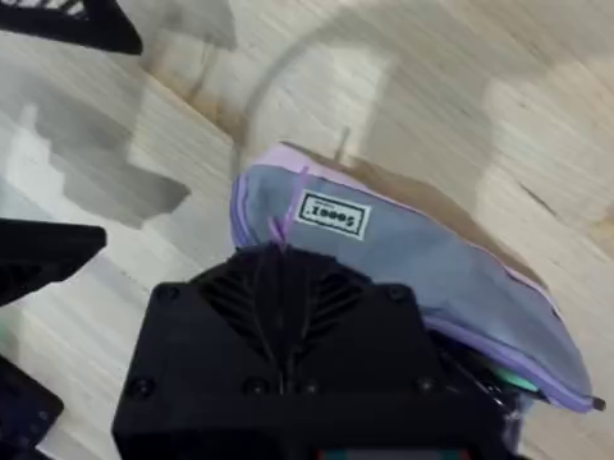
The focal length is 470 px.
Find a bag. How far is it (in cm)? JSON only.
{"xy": [439, 276], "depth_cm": 23.8}
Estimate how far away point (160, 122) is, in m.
0.32
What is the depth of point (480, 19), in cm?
26.1
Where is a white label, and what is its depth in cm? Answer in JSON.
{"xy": [333, 214], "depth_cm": 25.5}
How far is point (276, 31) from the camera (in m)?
0.28
